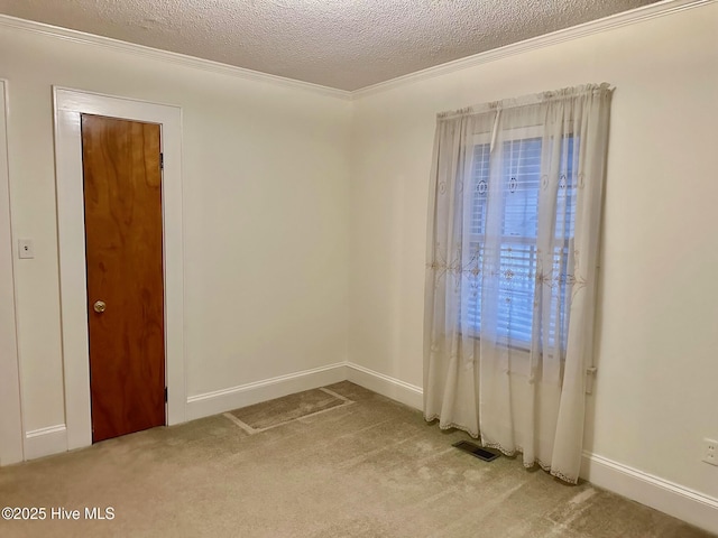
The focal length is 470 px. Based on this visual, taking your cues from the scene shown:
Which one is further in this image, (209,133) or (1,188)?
(209,133)

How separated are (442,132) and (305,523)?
8.50 feet

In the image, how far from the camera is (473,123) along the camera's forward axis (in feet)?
10.4

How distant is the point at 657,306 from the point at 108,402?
3.37 metres

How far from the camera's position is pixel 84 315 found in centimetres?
303

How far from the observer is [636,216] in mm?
2521

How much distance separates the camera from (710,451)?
2.31 metres

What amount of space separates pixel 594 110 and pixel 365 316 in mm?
2452

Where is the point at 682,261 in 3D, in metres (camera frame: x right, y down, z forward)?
(1.62, -0.04, 2.37)

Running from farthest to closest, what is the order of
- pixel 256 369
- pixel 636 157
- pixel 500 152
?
pixel 256 369, pixel 500 152, pixel 636 157

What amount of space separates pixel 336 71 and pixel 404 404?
2.67 meters

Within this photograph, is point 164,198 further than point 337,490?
Yes

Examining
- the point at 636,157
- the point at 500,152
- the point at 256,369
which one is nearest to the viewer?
the point at 636,157

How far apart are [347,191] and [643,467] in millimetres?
3011

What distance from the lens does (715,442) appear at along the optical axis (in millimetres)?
2297

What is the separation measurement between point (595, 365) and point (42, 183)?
11.2ft

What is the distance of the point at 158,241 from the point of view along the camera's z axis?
328cm

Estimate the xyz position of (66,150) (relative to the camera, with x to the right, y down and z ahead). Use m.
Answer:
(-1.77, -0.72, 2.87)

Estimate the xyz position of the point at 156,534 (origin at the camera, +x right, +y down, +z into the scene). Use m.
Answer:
(-0.95, 1.25, 2.23)

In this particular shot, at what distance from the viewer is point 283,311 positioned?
3996 mm

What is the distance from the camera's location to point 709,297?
7.53 ft

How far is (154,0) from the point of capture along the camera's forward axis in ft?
7.91

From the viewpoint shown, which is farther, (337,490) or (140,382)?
(140,382)
